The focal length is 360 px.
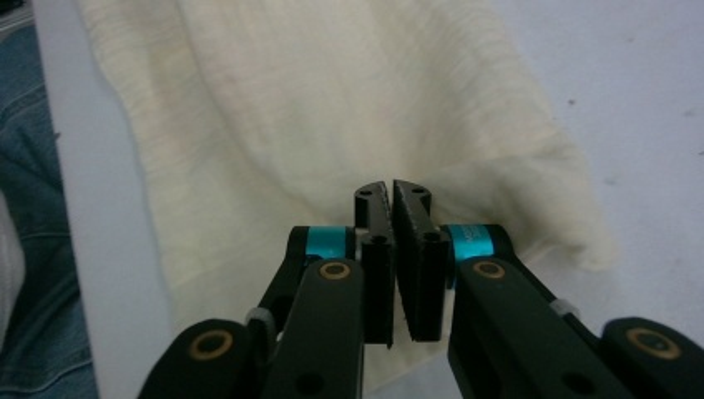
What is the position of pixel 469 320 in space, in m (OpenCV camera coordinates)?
(0.022, 0.022, 0.066)

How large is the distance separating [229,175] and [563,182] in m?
0.115

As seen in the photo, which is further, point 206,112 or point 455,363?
point 206,112

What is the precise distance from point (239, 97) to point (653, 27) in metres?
0.164

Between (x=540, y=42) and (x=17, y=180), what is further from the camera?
(x=17, y=180)

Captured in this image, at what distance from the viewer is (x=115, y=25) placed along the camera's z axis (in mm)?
177

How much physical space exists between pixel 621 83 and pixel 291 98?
4.92 inches

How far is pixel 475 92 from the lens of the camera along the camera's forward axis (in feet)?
0.392

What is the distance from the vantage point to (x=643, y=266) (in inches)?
4.42

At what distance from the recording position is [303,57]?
0.507ft

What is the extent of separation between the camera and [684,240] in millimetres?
113

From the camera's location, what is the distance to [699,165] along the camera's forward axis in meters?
0.119

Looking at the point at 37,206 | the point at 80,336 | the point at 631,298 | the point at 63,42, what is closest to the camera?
the point at 631,298

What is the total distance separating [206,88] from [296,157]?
0.055 m

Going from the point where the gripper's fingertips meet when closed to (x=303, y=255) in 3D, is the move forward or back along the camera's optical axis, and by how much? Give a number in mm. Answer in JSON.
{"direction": "back", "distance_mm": 29}

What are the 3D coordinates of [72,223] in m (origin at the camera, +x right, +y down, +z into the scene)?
(-0.115, 0.010, 0.147)

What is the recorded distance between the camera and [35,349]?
8.59 inches

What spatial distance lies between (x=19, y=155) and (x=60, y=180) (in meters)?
0.031

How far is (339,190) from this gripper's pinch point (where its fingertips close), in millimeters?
27

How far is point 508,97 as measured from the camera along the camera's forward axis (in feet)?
0.382

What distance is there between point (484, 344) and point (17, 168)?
337 millimetres

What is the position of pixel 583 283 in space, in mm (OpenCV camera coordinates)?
(73, 27, 113)

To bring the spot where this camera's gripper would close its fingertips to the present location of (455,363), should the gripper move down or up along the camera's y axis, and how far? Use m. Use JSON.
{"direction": "down", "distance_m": 0.027}

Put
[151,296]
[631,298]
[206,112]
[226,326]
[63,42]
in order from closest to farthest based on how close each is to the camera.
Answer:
1. [226,326]
2. [631,298]
3. [151,296]
4. [206,112]
5. [63,42]

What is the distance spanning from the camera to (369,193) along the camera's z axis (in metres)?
0.103

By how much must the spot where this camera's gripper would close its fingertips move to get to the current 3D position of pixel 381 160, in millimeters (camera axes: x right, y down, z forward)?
(2, -21, 23)

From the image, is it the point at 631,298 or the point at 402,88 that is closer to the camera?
the point at 631,298
